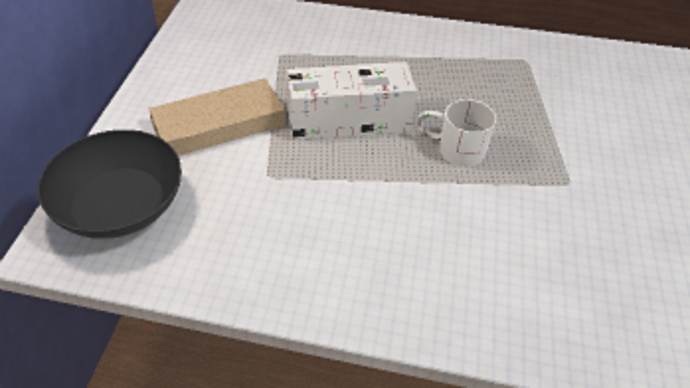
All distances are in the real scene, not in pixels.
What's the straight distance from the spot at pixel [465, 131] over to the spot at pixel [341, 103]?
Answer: Approximately 19.4 cm.
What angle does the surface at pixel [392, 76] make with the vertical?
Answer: Approximately 90°.
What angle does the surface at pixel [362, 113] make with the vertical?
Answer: Approximately 0°.
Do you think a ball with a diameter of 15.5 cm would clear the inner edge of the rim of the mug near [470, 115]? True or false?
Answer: False.
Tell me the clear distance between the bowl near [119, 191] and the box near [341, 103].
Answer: Approximately 19.1 cm.
